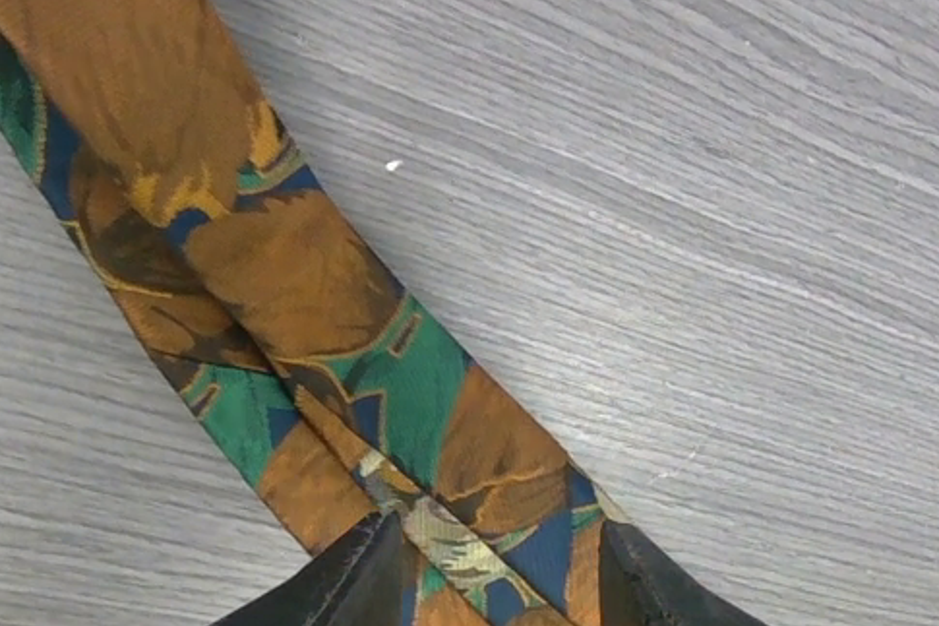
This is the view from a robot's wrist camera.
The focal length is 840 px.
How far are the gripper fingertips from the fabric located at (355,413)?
Roughly 2.2 inches.
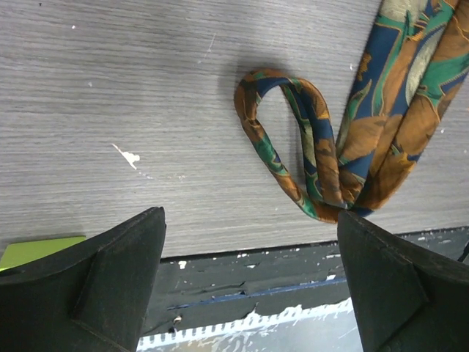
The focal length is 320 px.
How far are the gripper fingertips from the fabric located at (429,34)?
Roughly 7.0 inches.
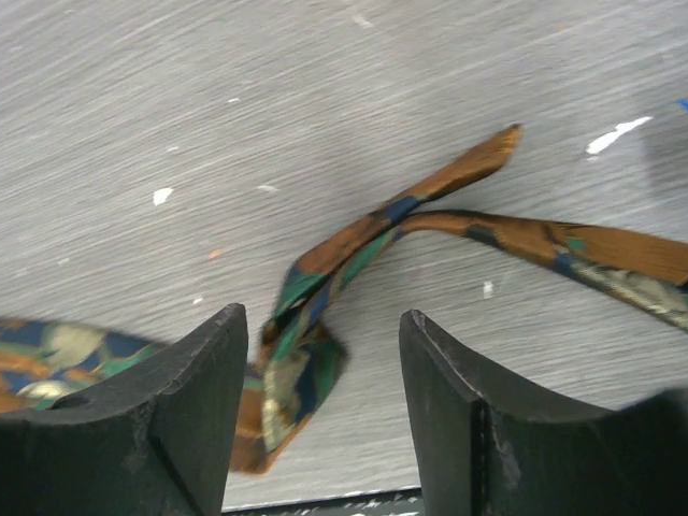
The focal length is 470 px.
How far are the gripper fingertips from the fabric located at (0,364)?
Roughly 10.7 inches.
